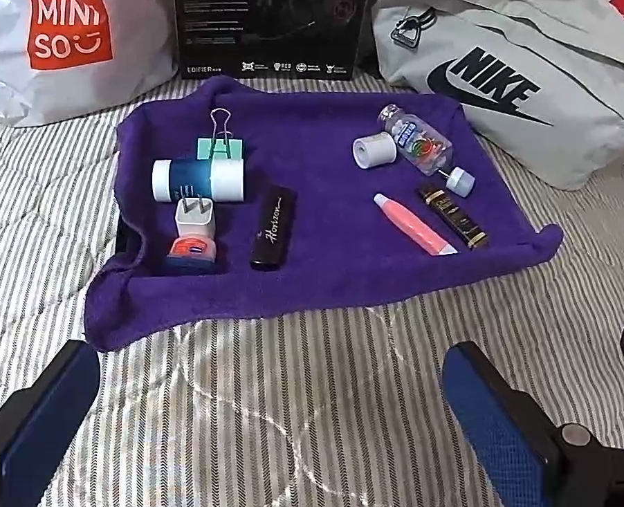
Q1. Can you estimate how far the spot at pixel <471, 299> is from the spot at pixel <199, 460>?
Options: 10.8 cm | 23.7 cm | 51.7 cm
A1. 23.7 cm

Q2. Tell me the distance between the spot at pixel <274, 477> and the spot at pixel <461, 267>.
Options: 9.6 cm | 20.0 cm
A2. 20.0 cm

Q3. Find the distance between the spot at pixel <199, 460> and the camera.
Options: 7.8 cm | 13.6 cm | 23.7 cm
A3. 23.7 cm

